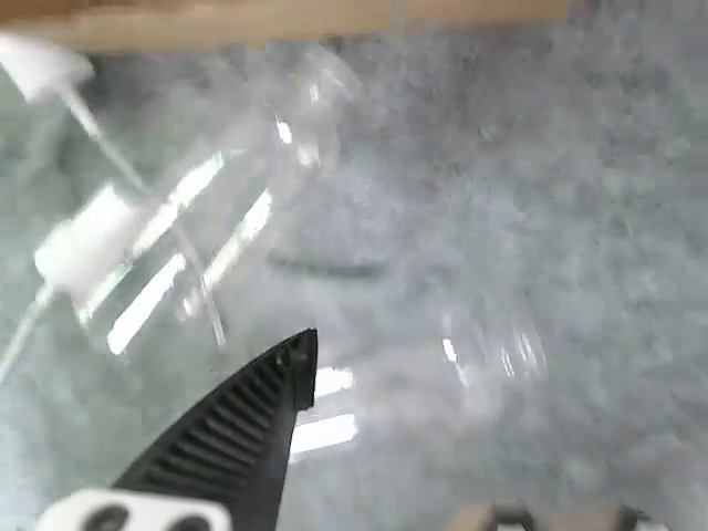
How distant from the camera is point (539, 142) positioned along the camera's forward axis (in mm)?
164

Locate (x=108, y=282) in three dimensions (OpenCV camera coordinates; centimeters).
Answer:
(-10.1, 0.6, 19.8)

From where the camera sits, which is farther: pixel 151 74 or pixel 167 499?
pixel 151 74

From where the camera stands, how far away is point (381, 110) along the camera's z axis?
166 millimetres

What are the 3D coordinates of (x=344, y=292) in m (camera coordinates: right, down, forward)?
(-0.007, 0.010, 0.187)

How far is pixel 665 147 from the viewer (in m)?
0.160

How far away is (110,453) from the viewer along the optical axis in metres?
0.224

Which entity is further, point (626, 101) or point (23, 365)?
point (23, 365)

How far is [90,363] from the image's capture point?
0.690ft

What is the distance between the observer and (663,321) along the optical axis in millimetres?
178

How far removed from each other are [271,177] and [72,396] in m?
0.134

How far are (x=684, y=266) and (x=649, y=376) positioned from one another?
4.3 centimetres

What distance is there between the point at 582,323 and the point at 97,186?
0.185m

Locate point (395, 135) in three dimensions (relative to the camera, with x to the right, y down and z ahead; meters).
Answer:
(0.010, -0.044, 0.168)

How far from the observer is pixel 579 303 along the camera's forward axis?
0.179 metres

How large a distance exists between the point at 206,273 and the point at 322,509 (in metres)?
0.116

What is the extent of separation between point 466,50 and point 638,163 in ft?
0.219

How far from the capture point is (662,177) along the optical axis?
0.163 m

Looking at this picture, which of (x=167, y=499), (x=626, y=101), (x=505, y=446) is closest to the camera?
(x=167, y=499)

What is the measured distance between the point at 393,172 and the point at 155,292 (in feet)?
0.342

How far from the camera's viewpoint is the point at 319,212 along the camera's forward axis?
0.179 m

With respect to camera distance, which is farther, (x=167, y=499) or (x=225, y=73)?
(x=225, y=73)

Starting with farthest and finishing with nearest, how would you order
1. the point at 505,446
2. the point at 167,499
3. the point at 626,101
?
the point at 505,446 > the point at 626,101 > the point at 167,499
